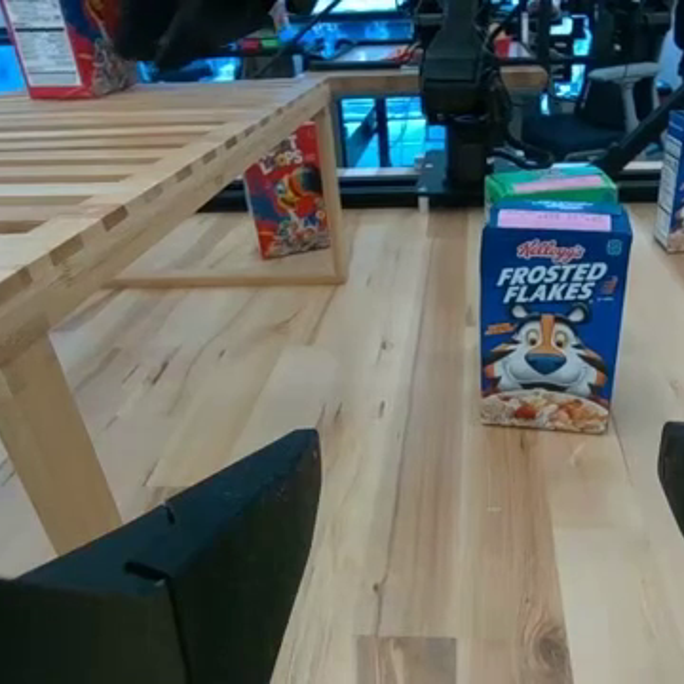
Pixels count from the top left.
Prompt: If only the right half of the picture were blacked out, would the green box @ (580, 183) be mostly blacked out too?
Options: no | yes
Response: yes

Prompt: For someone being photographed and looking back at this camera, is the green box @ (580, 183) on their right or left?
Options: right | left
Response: left

